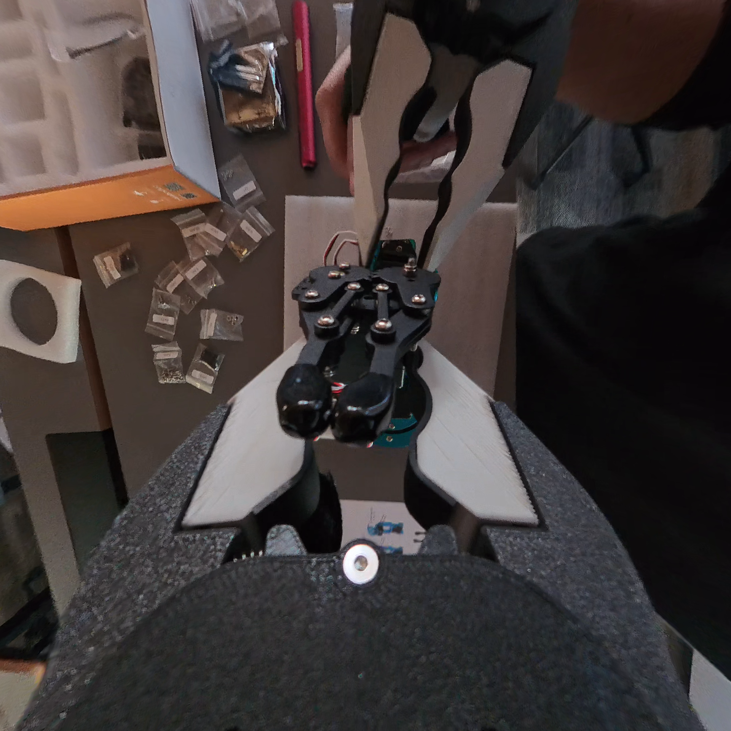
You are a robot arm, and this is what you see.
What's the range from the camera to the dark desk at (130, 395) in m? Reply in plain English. Somewhere near 0.445 m.
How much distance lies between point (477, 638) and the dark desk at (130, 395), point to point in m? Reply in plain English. Roughly 0.537 m.
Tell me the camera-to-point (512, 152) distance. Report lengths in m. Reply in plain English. Estimated at 0.141 m.
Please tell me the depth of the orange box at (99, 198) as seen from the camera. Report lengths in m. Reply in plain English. It's 0.343 m away.
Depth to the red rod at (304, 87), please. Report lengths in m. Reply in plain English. It's 0.346 m away.
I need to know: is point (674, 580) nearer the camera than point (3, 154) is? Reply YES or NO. YES
